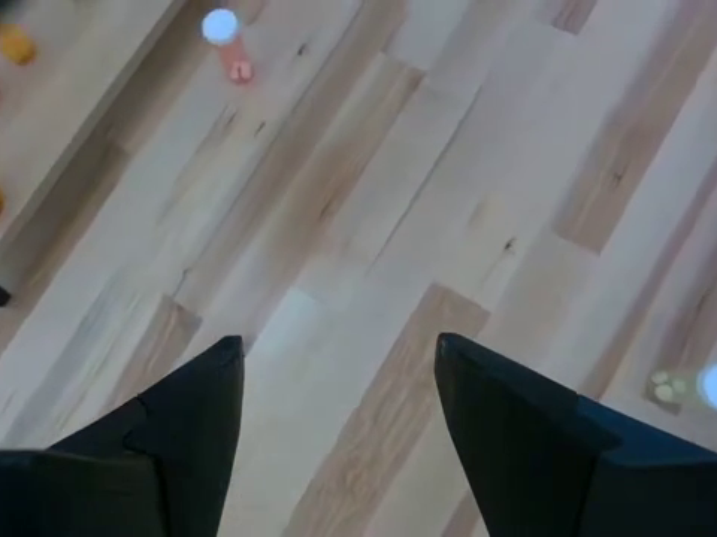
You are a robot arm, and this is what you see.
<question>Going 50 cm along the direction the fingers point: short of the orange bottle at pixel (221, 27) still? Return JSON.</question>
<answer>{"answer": false}</answer>
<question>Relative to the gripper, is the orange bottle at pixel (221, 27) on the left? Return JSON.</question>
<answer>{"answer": true}</answer>
